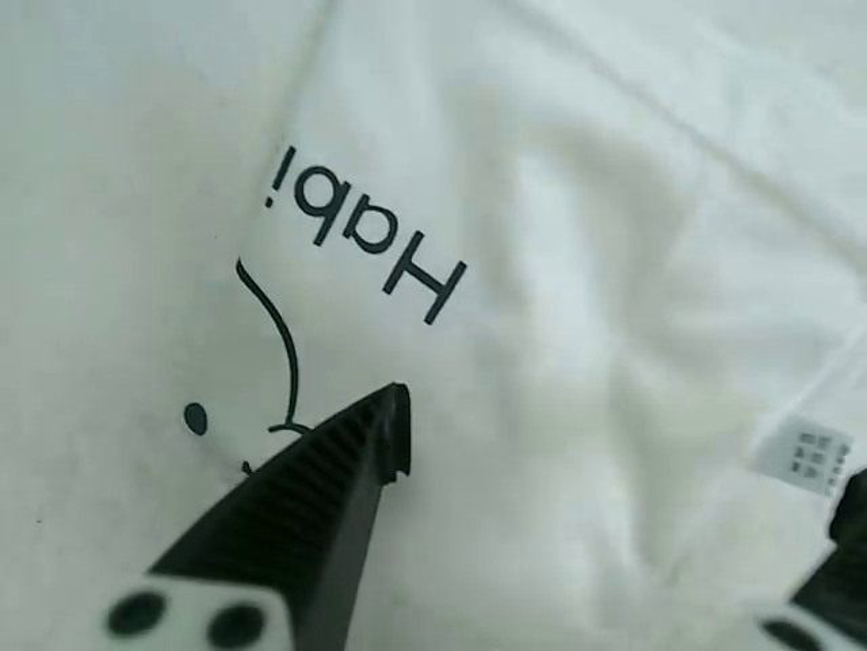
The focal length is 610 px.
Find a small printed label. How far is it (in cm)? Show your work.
Position in the image: (805, 455)
Endpoints: (795, 484), (818, 423)
Apparent span = √((818 - 795)² + (484 - 423)²) = 65 px
Actual span ≈ 1.7 cm
Depth = focal length · actual span / apparent span = 610 · 1.7 / 65 = 16.0 cm
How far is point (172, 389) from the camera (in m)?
0.21
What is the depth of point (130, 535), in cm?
22.5
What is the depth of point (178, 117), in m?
0.19
